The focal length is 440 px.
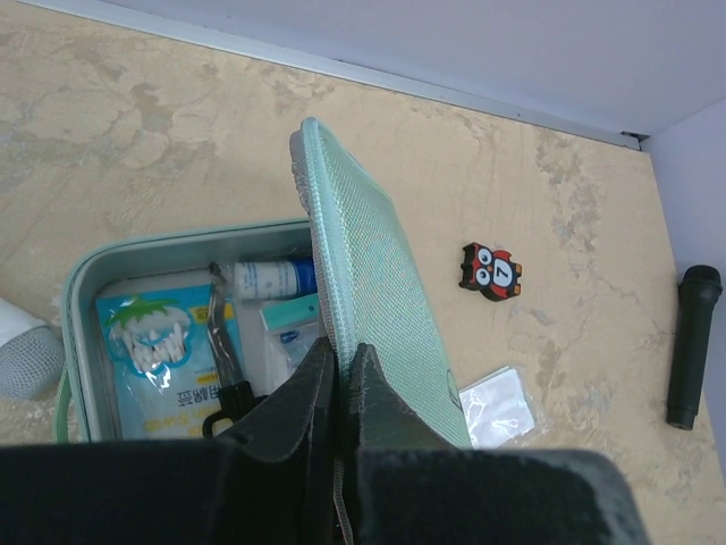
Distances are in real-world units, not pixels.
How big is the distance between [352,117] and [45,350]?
0.340 meters

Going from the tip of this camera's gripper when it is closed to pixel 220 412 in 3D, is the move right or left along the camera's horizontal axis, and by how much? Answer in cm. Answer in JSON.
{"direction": "left", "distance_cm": 10.1}

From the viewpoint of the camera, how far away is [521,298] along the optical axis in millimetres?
505

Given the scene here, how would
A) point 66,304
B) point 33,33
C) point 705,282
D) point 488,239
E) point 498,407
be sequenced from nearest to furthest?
point 66,304
point 33,33
point 498,407
point 488,239
point 705,282

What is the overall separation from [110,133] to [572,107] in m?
0.574

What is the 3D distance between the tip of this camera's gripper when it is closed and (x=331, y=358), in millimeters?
27

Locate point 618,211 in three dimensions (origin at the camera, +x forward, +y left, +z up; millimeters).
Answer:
(621, -352, 91)

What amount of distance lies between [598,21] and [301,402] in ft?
1.800

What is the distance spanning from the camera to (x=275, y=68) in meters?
0.440

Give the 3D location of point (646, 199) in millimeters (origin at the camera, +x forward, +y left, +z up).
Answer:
(657, -414, 115)

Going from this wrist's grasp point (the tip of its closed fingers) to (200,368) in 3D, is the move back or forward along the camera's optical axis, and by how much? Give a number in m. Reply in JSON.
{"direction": "forward", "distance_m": 0.177}

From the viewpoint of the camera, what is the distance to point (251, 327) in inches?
14.06

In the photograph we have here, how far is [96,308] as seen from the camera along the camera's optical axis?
30.8 centimetres

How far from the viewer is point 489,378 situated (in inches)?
18.08

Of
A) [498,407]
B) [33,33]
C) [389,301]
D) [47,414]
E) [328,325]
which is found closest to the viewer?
[328,325]

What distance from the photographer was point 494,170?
53.5 centimetres

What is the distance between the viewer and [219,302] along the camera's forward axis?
349mm

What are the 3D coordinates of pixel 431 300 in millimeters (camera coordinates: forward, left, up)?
(454, -63, -25)

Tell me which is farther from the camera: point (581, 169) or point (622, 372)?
point (581, 169)

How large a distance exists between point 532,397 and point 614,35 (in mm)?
416

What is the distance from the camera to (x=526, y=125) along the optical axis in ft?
1.906

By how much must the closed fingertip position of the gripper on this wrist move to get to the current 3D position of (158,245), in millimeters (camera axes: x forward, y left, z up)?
(135, 128, 44)

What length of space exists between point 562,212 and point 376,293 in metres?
0.479

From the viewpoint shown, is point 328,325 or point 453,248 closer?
point 328,325

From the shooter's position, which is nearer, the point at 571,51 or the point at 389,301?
the point at 389,301

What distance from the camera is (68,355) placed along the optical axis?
0.242m

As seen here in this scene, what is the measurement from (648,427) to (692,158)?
1.341ft
